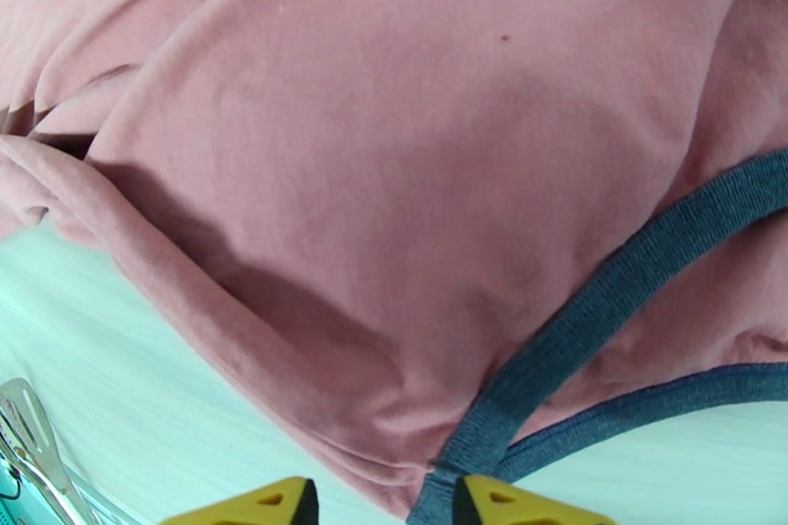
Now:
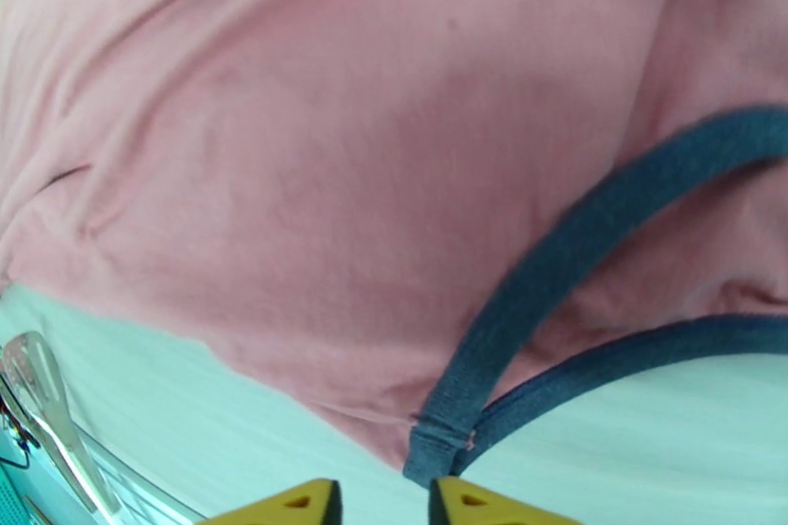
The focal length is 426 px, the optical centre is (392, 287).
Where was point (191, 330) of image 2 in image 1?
[175, 402]
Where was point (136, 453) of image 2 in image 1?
[129, 500]
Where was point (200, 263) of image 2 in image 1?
[178, 340]
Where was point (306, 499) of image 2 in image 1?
on the gripper
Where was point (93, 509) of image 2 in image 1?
out of view
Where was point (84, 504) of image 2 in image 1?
out of view
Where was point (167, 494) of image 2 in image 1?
out of view
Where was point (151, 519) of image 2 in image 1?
out of view
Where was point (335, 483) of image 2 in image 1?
on the gripper
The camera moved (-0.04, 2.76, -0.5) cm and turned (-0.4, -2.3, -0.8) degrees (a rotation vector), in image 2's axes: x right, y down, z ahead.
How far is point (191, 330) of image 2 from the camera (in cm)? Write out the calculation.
Match in image 1: (175, 402)
Lens distortion: too large to triangulate
Depth by eye ≈ 16.2 cm
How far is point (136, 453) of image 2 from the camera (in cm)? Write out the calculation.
Match in image 1: (129, 500)
Lens distortion: too large to triangulate
Depth by eye ≈ 21.2 cm
